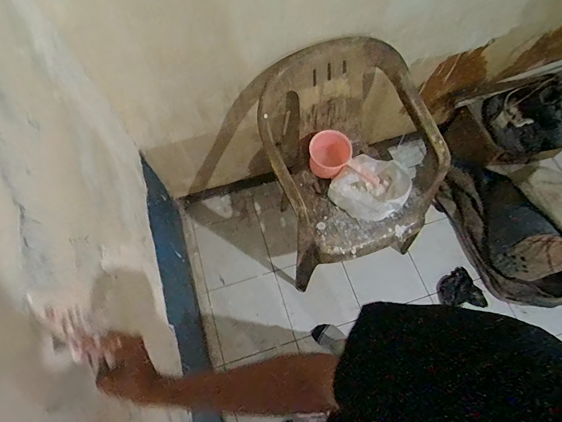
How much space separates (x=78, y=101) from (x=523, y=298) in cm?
188.0

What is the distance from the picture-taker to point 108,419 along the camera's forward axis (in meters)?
0.526

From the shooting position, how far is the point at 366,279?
5.543 ft

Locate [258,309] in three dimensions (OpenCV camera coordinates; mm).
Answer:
(-102, 447, 1573)

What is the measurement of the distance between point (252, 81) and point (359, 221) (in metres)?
0.602

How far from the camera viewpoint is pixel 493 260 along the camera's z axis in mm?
1572

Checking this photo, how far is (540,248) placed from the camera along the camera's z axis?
1377mm

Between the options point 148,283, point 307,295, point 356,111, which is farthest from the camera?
point 307,295

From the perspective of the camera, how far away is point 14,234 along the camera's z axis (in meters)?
0.448

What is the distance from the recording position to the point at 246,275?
5.267 feet

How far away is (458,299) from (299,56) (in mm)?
1297

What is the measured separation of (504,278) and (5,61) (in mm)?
1854

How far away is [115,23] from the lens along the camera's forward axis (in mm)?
864

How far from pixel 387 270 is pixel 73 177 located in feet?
4.606

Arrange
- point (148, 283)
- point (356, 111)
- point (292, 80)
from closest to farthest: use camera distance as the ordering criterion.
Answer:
point (148, 283), point (292, 80), point (356, 111)

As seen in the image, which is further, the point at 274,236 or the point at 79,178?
the point at 274,236

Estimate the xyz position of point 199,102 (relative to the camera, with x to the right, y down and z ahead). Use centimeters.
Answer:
(-27.5, -36.3, 116.2)

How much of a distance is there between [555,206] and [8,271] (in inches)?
74.30

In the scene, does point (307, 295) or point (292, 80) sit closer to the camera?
point (292, 80)

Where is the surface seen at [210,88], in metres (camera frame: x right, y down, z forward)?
(-0.228, -0.394, 1.112)

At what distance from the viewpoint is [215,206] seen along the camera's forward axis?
5.658ft

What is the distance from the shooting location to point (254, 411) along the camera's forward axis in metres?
1.356

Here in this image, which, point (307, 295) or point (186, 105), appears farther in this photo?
point (307, 295)
